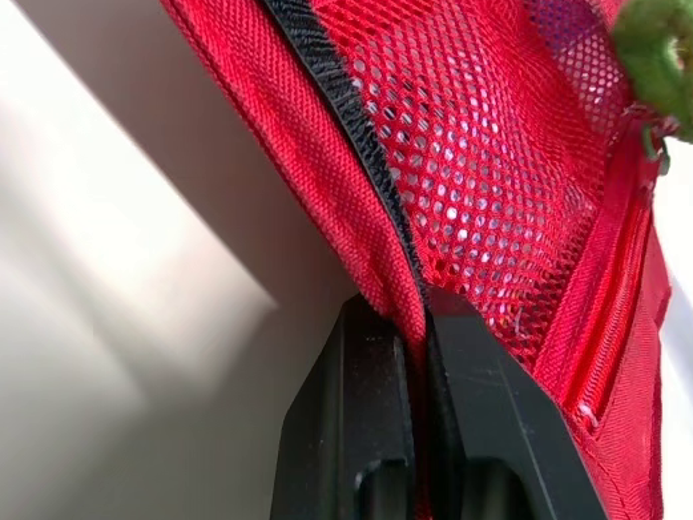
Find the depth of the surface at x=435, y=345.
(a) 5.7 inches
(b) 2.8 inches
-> b
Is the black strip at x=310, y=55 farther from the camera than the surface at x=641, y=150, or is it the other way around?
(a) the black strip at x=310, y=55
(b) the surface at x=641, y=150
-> b
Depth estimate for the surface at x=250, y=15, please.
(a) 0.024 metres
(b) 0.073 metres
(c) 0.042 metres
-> b
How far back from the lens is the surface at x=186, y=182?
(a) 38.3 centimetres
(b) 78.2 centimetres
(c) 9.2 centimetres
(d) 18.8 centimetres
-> c
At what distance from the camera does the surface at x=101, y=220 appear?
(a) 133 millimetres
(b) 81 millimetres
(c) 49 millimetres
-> b
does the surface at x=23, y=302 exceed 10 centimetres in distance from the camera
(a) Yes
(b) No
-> b
